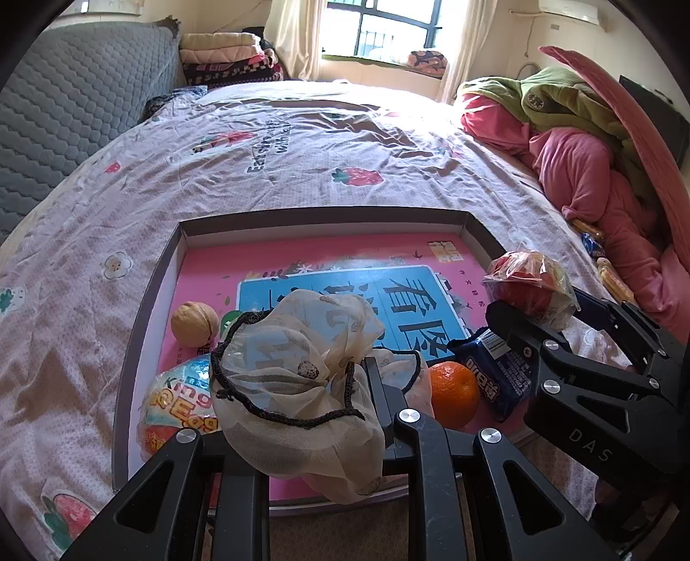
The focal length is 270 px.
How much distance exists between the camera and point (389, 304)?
7.96 inches

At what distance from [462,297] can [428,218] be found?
0.314 feet

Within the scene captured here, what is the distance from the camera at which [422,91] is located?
210.3 centimetres

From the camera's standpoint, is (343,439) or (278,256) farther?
(278,256)

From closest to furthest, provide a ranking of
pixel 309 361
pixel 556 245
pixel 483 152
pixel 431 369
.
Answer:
pixel 309 361 < pixel 431 369 < pixel 556 245 < pixel 483 152

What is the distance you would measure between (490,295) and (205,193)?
32.4 cm

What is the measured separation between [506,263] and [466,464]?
10.9 cm

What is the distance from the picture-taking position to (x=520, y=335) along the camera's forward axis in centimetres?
10.6

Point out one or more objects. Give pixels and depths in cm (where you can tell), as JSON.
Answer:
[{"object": "blue snack packet", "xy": [496, 371], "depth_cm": 14.1}, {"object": "grey quilted headboard", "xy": [64, 108]}, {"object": "cream mesh drawstring bag", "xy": [293, 358]}, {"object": "walnut", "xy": [194, 323], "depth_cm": 14.8}, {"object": "shallow box lid", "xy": [159, 283], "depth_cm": 17.2}, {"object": "bed sheet", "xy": [302, 164], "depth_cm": 35.2}]

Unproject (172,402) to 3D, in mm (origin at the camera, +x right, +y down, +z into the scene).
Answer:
(-72, 45, 91)

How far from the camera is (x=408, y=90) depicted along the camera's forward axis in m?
2.099

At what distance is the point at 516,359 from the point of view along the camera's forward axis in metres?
0.144

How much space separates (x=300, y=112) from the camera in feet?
1.738

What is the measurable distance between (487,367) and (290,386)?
130 millimetres

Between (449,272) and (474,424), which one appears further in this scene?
(449,272)

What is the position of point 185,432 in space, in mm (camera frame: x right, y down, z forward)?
(-48, 42, 64)

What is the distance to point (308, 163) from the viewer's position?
13.95 inches

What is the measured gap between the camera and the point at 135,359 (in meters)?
0.127
